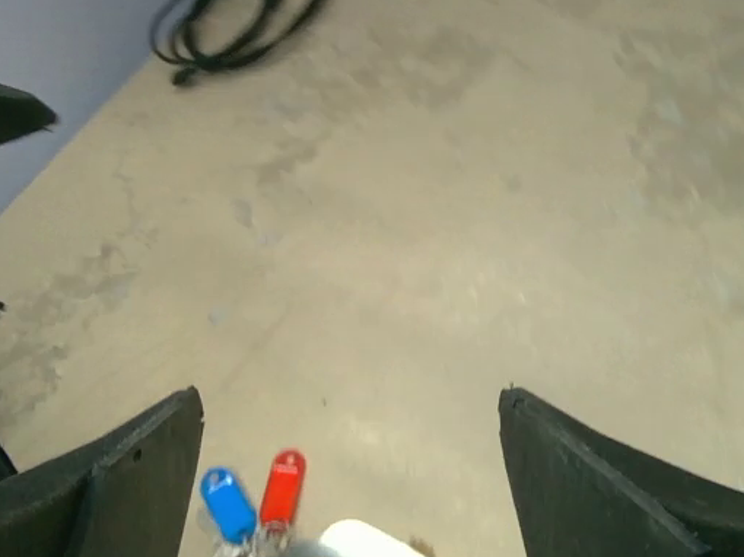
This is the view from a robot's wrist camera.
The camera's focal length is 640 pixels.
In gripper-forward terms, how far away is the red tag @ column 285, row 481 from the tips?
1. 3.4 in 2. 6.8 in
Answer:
1. 3.4 in
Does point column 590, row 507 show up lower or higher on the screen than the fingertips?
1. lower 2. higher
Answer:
1. lower
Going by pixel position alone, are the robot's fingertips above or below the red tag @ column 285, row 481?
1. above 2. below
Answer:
1. above
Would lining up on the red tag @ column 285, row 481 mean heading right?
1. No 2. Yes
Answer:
1. No
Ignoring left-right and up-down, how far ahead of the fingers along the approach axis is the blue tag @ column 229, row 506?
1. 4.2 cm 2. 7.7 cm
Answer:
2. 7.7 cm
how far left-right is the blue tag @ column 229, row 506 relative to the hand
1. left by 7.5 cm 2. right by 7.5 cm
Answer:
1. left by 7.5 cm
